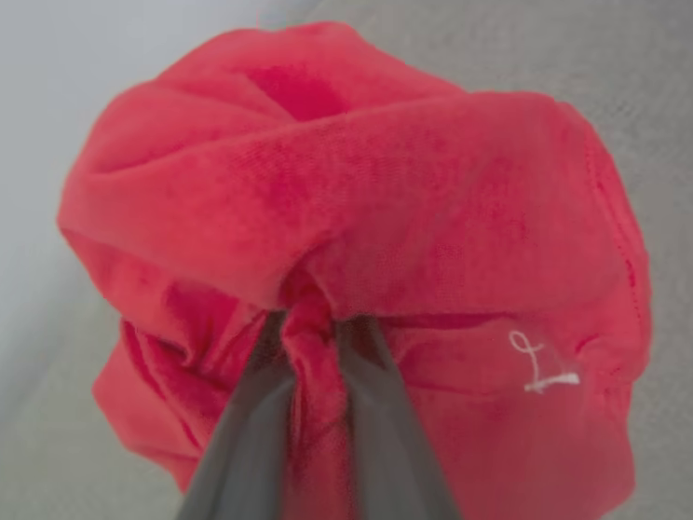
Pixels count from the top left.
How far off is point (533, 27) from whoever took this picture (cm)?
Somewhere near 35 cm.
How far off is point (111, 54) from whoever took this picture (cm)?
Somewhere near 39 cm.
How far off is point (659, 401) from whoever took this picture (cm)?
Somewhere near 27 cm.
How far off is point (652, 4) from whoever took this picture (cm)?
Somewhere near 33 cm.
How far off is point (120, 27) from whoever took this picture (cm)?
Somewhere near 38 cm.
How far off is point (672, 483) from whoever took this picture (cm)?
Somewhere near 26 cm.
